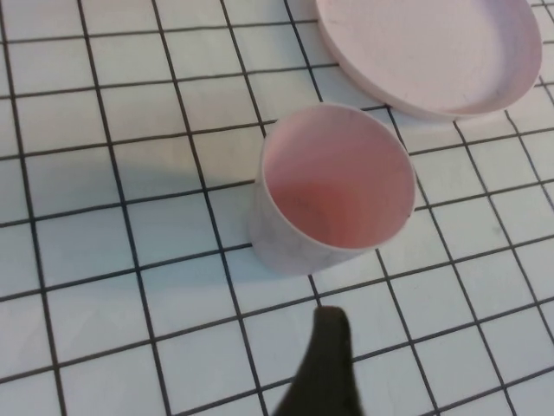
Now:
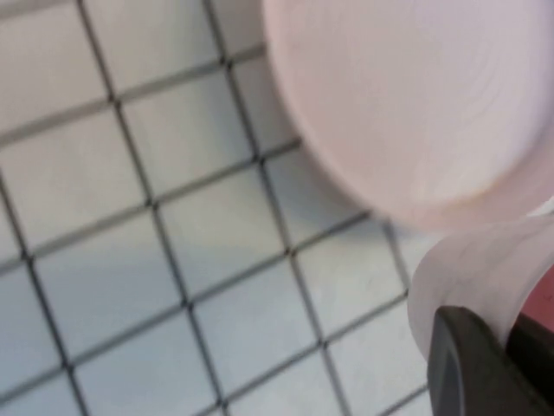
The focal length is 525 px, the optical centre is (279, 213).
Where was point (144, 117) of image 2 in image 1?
[248, 35]
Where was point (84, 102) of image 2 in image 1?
[214, 21]
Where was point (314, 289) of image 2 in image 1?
hidden
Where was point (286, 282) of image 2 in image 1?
hidden
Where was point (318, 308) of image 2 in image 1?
hidden
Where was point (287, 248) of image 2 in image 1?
hidden
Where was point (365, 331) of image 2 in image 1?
hidden
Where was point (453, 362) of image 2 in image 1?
on the gripper
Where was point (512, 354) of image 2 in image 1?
on the gripper
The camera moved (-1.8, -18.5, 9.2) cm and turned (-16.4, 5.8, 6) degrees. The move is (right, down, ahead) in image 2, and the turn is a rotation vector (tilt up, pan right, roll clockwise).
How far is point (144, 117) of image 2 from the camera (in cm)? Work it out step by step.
Same point in image 1: (248, 35)
Lens distortion: small
Without the rotation = (248, 35) rotated by (16.4, -5.8, -6) degrees = (154, -152)
Disparity in y = -152 − 117 = -269 px
Pixels from centre = -152 − 213 = -365 px
Depth = (focal length × move down − pixels from centre × move ahead) ÷ disparity = (525 × (-18.5) − (-365) × 9.2) ÷ (-269) = (-9712.5 − (-3358)) ÷ (-269) = -6354.5 ÷ (-269) = 23.6 cm
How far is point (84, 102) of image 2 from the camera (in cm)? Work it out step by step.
Same point in image 1: (214, 21)
Lens distortion: small
Without the rotation = (214, 21) rotated by (16.4, -5.8, -6) degrees = (111, -169)
Disparity in y = -169 − 102 = -271 px
Pixels from centre = -169 − 213 = -382 px
Depth = (focal length × move down − pixels from centre × move ahead) ÷ disparity = (525 × (-18.5) − (-382) × 9.2) ÷ (-271) = (-9712.5 − (-3514.4)) ÷ (-271) = -6198.1 ÷ (-271) = 22.9 cm
